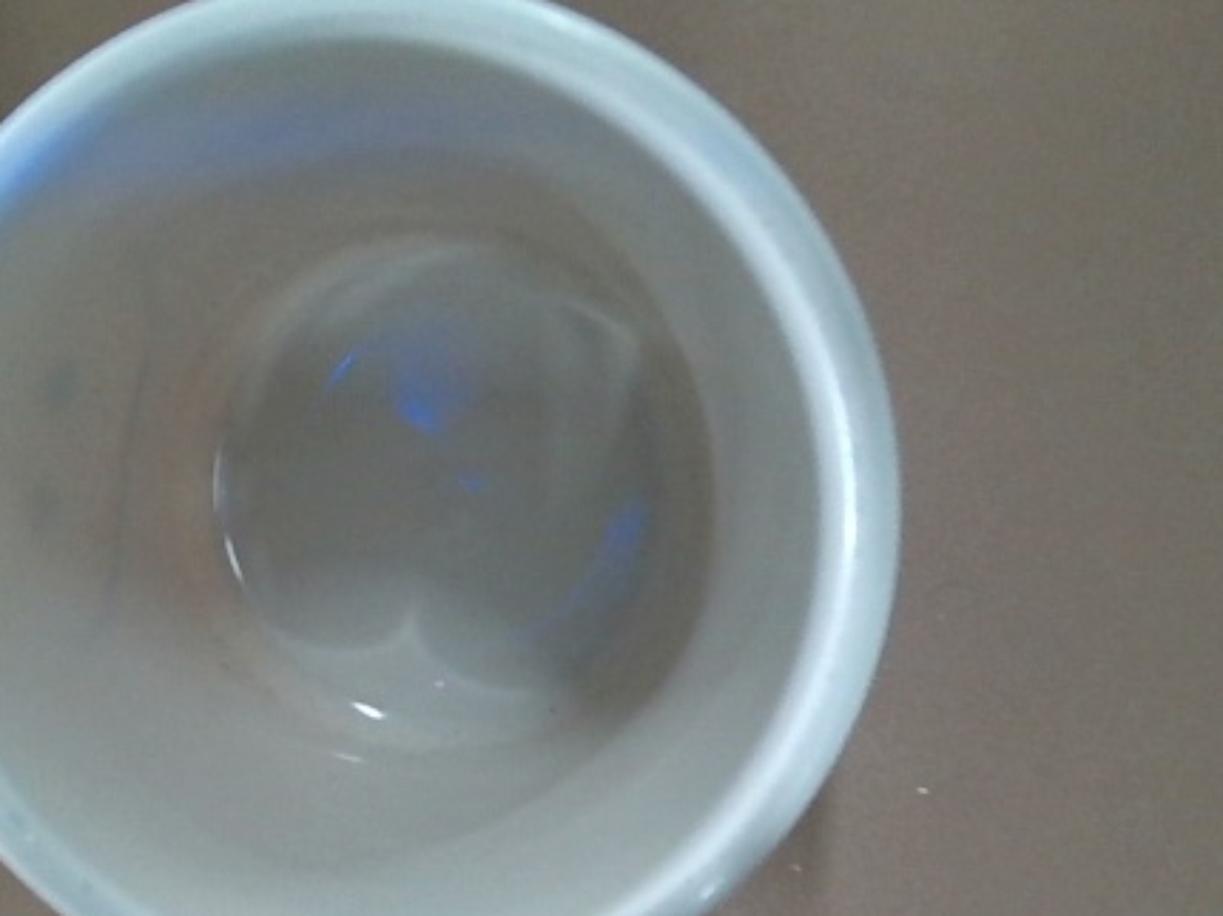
breadth of the cup: 10 centimeters
the cup camera distance: 18 centimeters
